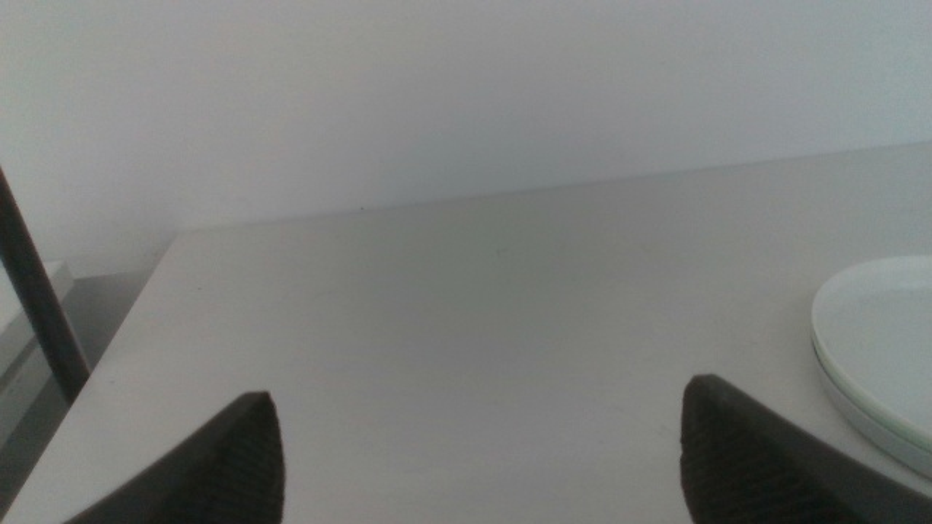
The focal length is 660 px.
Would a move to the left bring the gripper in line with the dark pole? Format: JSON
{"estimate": true}
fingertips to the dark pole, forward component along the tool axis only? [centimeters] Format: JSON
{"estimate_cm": 26.1}
